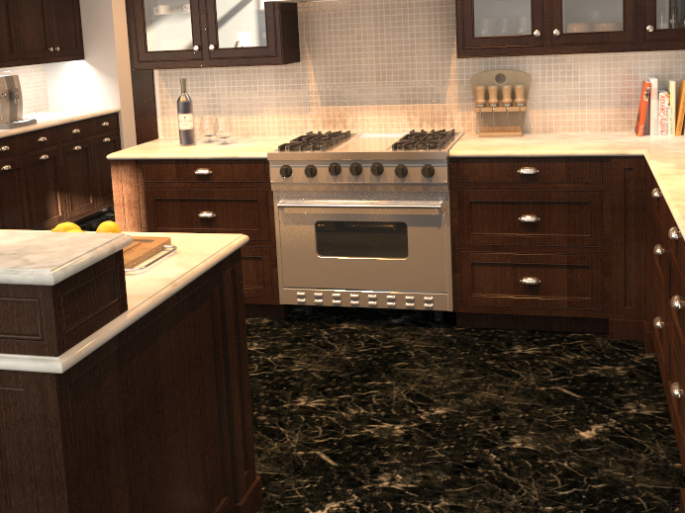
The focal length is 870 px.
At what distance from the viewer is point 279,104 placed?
499 centimetres

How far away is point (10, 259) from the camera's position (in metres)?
1.84

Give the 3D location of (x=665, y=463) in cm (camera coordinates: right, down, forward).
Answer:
(111, 70, 312)

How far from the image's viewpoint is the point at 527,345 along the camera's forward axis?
13.8 ft

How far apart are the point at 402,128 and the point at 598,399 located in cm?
191

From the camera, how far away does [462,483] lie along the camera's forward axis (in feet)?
10.0

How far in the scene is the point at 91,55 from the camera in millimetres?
7382

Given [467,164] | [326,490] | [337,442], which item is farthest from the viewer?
[467,164]

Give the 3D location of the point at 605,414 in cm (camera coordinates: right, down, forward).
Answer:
(101, 60, 349)

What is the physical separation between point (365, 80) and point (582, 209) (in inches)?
56.5

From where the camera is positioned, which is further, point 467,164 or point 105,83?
point 105,83

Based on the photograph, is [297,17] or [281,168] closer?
[281,168]

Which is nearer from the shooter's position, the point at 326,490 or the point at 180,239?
the point at 180,239

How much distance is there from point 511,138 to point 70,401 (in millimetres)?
3121

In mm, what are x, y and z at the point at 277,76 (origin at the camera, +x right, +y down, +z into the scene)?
(-374, -1036, 4953)

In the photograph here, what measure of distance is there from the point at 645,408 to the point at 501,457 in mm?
705

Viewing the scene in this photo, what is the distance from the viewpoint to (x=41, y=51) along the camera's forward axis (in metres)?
6.79

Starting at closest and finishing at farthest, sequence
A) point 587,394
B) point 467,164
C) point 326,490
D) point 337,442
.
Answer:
1. point 326,490
2. point 337,442
3. point 587,394
4. point 467,164

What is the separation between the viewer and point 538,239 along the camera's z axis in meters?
4.22

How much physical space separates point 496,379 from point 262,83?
2200mm

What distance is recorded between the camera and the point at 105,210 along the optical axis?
24.8ft

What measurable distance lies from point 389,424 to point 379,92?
2.05m

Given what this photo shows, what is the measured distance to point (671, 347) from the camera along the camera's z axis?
3145mm
